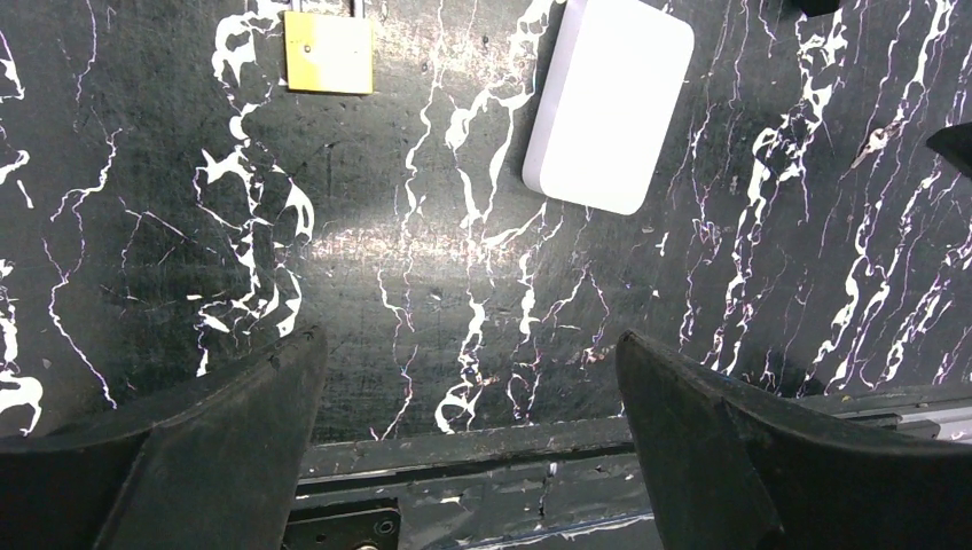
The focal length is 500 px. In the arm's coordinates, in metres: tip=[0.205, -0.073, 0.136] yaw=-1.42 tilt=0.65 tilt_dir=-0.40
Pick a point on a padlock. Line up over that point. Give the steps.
Padlock: at (329, 40)
Going straight down, the gripper lands at: (383, 240)
Offset right in the image: about -0.020 m
Offset up in the image: about 0.093 m
Image right, in the arm's axes = (cos(yaw), sin(yaw)) = (cos(-1.42), sin(-1.42)) = (0.150, -0.989)
Image up, in the arm's axes = (-sin(yaw), cos(yaw)) = (0.989, 0.150)
Move = offset right * image right + offset up * image up = -0.020 * (0.150, -0.989) + 0.093 * (0.989, 0.150) = (0.089, 0.034) m
Target = tip + move = (0.205, -0.073) + (0.089, 0.034) = (0.294, -0.039) m
Distance to move = sqrt(0.089^2 + 0.034^2) = 0.095 m
Lined up before moving (within 0.02 m)? 0.095 >= 0.02, so no
